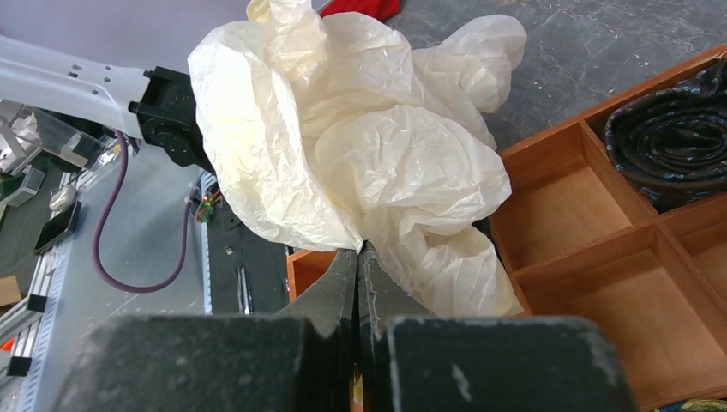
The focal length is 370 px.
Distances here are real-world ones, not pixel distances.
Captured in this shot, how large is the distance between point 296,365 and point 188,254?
514mm

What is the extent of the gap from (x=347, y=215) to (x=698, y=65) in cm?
25.2

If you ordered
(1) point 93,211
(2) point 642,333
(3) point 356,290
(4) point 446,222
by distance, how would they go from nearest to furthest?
(3) point 356,290 < (4) point 446,222 < (2) point 642,333 < (1) point 93,211

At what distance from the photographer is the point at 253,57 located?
13.9 cm

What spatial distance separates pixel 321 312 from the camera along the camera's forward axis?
0.257ft

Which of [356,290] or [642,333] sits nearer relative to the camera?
[356,290]

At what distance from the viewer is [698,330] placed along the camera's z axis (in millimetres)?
210

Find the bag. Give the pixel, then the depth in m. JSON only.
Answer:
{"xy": [360, 146], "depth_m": 0.153}

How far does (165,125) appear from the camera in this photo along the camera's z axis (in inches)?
15.61

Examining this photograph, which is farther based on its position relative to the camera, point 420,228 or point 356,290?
point 420,228

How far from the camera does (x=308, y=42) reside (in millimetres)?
155

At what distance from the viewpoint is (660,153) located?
0.227 m

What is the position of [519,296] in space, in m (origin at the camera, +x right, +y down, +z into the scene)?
(0.097, 0.055, 0.226)

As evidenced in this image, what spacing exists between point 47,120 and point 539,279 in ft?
3.166

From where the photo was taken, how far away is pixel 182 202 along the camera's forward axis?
0.559m

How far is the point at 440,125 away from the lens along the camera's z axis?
164mm

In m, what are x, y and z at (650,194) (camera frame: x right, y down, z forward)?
(0.160, -0.007, 0.203)

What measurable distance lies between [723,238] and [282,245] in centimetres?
36.1
